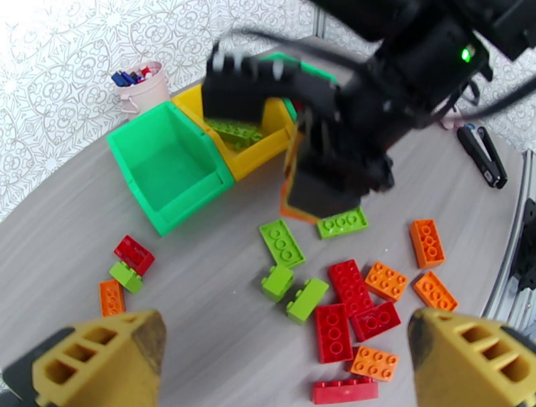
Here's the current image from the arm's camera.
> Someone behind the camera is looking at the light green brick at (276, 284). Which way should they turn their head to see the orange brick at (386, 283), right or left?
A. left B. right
B.
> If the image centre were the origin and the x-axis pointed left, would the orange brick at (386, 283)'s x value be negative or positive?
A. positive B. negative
B.
